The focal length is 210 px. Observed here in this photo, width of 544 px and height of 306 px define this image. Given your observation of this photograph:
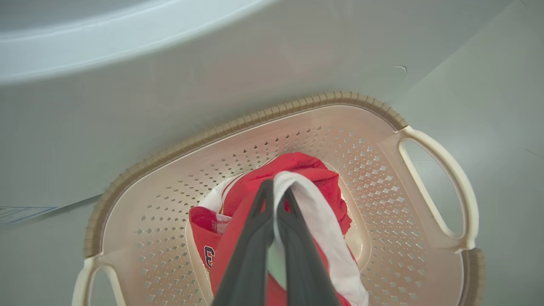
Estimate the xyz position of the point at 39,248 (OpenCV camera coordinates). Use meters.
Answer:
(-0.183, 0.067, 0.153)

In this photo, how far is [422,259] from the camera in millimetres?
152

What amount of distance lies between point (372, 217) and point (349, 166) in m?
0.05

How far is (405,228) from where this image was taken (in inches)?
6.42

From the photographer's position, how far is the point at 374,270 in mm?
183

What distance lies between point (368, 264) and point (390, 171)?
0.09m

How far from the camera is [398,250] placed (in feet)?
0.55

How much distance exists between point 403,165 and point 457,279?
0.270 ft

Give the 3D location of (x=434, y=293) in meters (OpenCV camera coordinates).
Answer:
(0.115, 0.091, 0.141)

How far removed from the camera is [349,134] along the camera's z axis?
18.2 centimetres

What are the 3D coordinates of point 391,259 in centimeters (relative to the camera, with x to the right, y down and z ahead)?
(10.0, 8.0, 17.2)

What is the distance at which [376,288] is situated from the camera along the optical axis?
0.585 ft

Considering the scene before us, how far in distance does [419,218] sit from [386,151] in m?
0.06

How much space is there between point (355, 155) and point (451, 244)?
0.303ft

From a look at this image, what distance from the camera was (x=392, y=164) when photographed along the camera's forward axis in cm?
16.4

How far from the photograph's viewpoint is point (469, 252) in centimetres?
12.7

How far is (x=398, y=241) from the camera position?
0.550 ft

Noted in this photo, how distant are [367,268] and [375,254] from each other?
0.02 m
